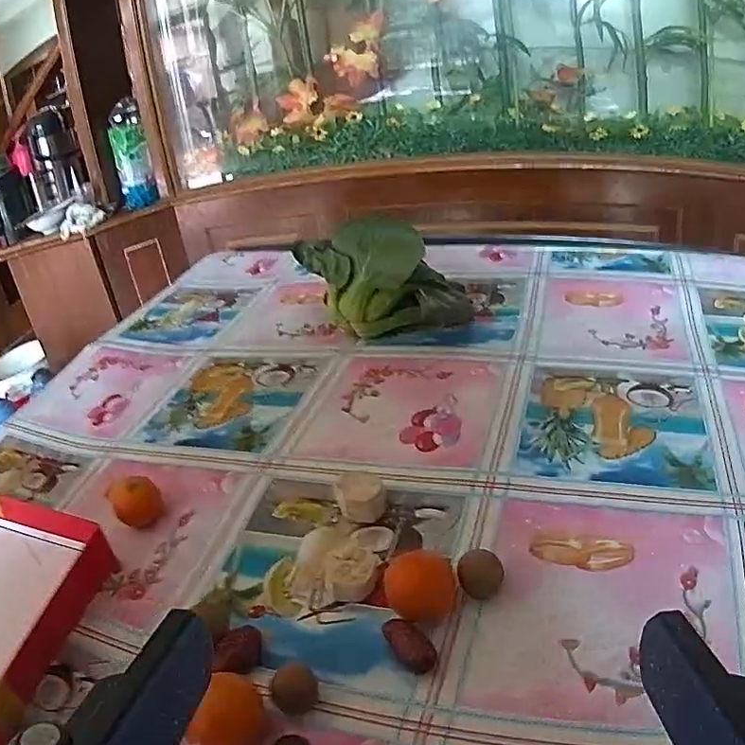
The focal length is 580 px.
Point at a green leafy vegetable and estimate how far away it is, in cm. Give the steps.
Location: (379, 277)
Endpoints: (348, 221), (415, 331)
Apparent span = √((415 - 348)² + (331 - 221)²) = 129 px
Real span ≈ 10.9 cm
Distance = focal length · real span / apparent span = 580 · 10.9 / 129 = 49.0 cm
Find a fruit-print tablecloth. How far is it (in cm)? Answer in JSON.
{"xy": [620, 419], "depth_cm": 36.3}
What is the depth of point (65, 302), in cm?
141.4
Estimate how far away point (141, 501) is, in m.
0.327
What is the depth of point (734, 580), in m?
0.253
